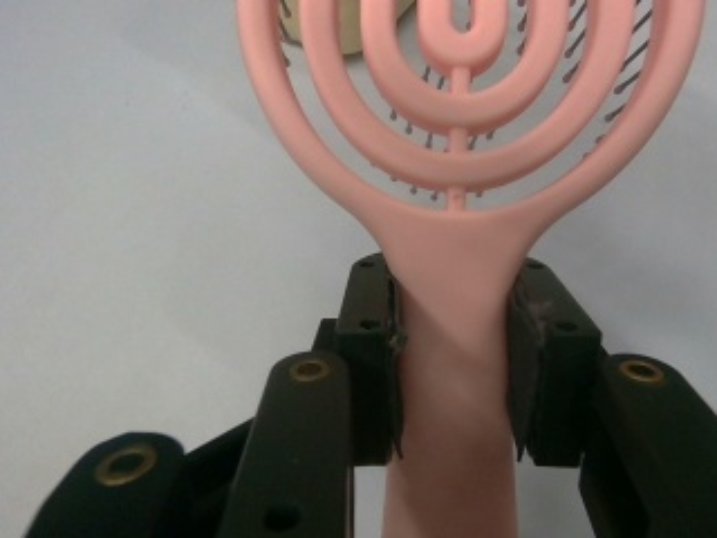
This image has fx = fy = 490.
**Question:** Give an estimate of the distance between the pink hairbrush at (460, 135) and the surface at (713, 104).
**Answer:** 18 cm

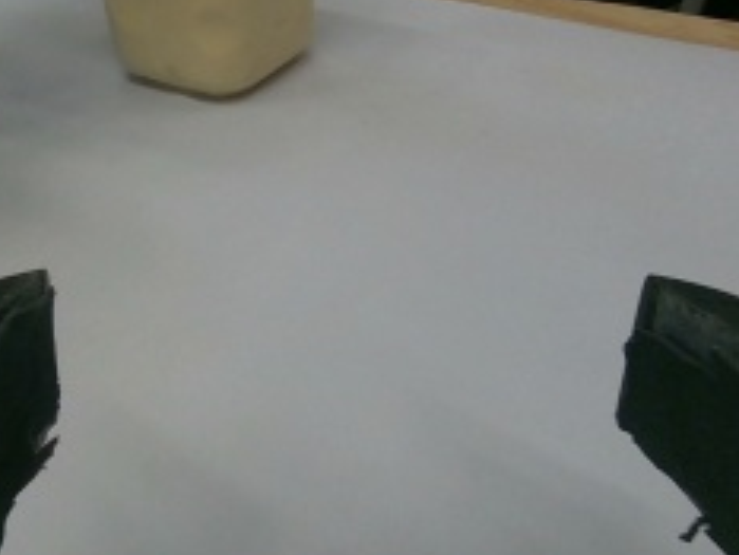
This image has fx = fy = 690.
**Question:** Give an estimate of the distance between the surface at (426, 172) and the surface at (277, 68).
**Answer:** 11 cm

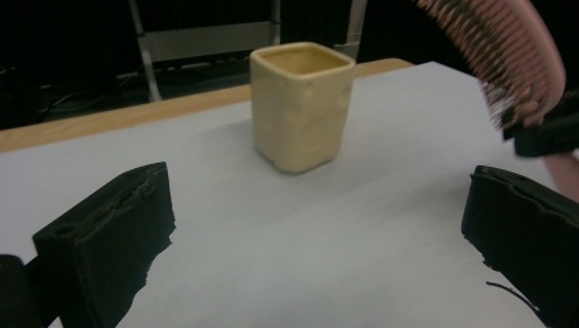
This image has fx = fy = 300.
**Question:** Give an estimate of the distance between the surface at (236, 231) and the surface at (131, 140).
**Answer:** 19 cm

